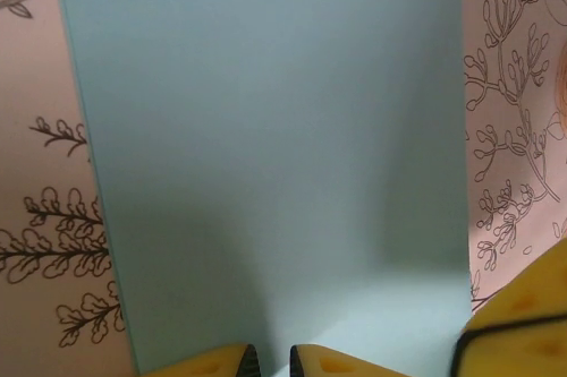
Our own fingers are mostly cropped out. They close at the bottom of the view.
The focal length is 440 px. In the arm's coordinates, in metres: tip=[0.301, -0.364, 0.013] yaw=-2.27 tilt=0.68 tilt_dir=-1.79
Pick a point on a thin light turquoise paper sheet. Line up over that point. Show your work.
Thin light turquoise paper sheet: at (269, 74)
Going straight down, the gripper lands at: (263, 359)
Offset right in the image ≈ 0.001 m
Offset up in the image ≈ 0.060 m
Image right, in the arm's axes = (cos(yaw), sin(yaw)) = (cos(-2.27), sin(-2.27)) = (-0.644, -0.765)
Image up, in the arm's axes = (-sin(yaw), cos(yaw)) = (0.765, -0.644)
Move = offset right × image right + offset up × image up = 0.001 × (-0.644, -0.765) + 0.060 × (0.765, -0.644) = (0.045, -0.039) m
New position = tip + move = (0.301, -0.364) + (0.045, -0.039) = (0.346, -0.403) m
Distance to move = √(0.045² + (-0.039)²) = 0.060 m
Already lined up (within 0.02 m)? 0.060 ≥ 0.02, so no
